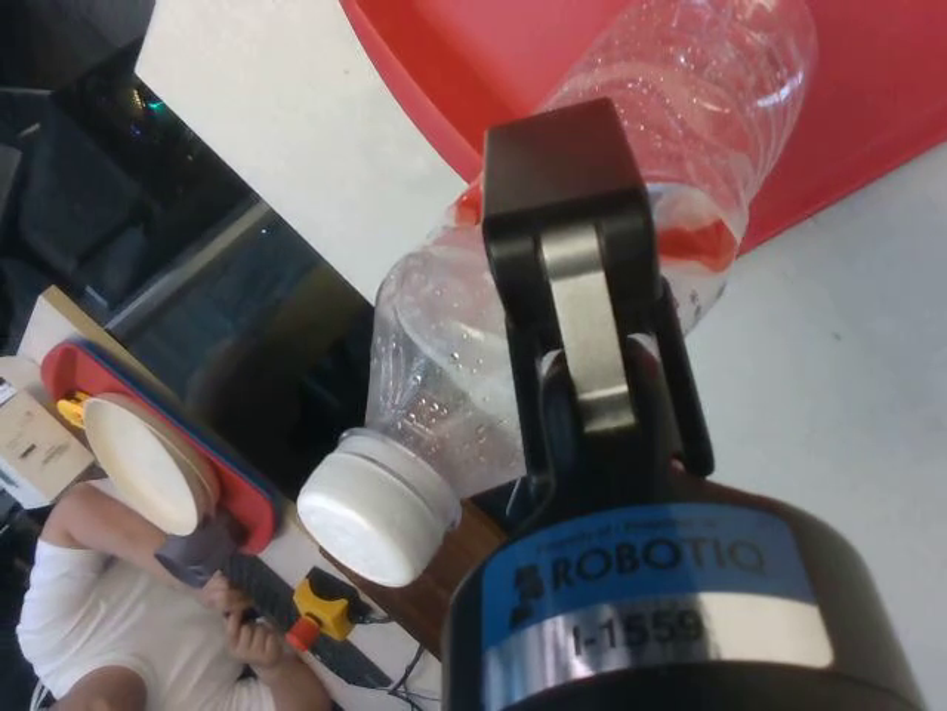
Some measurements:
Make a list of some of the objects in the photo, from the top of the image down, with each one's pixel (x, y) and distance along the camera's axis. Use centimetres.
red tray: [459, 68], 46.3 cm
red tray: [71, 366], 121.1 cm
white cardboard box: [39, 458], 129.1 cm
white bowl: [151, 465], 124.2 cm

